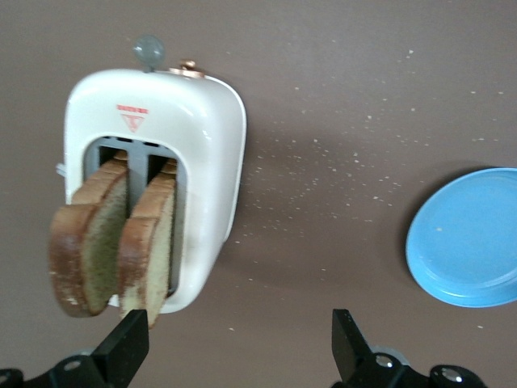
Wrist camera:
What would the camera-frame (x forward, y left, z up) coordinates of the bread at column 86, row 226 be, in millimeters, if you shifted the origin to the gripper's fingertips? (38, 103, 43)
